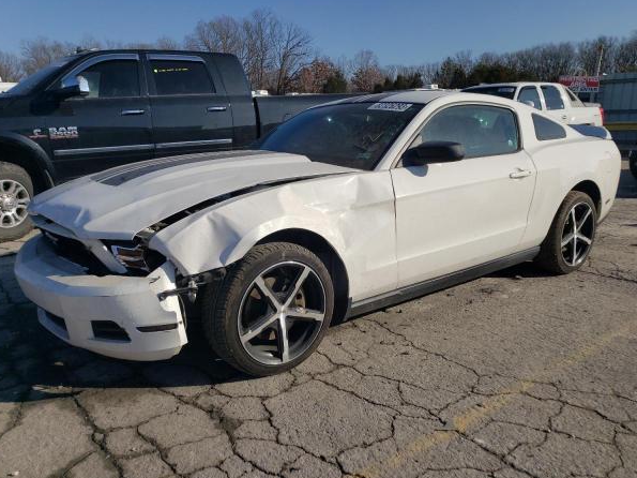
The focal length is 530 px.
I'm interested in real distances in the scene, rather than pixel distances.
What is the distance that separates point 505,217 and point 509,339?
3.23ft

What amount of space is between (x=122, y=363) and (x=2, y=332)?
103cm

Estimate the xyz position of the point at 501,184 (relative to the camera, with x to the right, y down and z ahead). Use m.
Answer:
(1.32, -0.39, 3.88)

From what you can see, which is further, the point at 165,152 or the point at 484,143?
the point at 165,152

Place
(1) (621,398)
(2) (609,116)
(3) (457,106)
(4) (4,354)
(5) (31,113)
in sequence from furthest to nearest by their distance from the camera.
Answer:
1. (2) (609,116)
2. (5) (31,113)
3. (3) (457,106)
4. (4) (4,354)
5. (1) (621,398)

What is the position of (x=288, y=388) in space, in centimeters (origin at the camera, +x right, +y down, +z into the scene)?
(-16, 80, 286)

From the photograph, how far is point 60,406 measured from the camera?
8.77 feet

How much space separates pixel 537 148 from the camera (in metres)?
4.29

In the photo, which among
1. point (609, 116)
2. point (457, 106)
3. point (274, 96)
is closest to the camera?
point (457, 106)

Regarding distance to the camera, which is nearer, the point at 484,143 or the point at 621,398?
the point at 621,398

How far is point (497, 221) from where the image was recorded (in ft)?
12.9

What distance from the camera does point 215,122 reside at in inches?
259

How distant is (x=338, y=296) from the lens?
10.5ft

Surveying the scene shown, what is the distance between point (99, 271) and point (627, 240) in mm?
5533

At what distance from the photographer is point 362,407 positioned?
2.65 m

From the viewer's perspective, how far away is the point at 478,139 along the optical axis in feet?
13.0

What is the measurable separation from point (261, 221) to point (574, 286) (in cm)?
297

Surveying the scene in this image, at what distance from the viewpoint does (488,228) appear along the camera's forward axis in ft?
12.7

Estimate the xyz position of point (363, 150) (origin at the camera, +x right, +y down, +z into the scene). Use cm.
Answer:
(30, -58, 352)

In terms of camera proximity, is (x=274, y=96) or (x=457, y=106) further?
(x=274, y=96)

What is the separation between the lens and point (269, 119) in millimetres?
6988

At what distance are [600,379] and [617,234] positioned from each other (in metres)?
3.92

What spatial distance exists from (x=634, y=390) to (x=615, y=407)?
0.81ft
